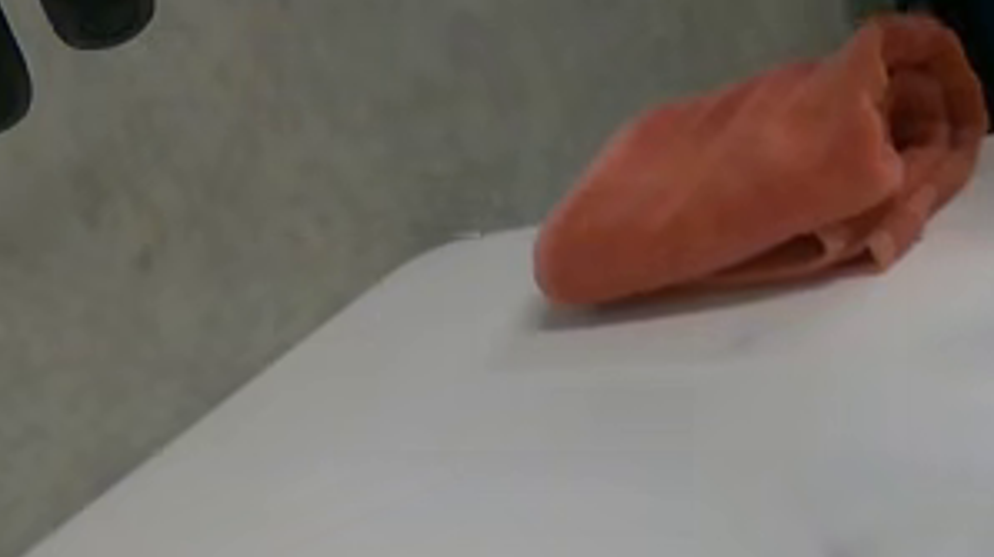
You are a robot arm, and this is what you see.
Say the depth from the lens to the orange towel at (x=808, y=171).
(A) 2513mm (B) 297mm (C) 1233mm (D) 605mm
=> D
